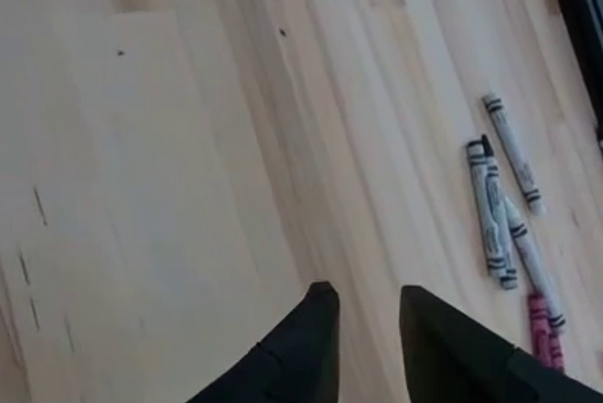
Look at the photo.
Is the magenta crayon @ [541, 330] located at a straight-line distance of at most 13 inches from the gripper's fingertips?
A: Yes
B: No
A: Yes
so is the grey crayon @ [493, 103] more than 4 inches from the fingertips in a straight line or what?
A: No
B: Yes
B: Yes
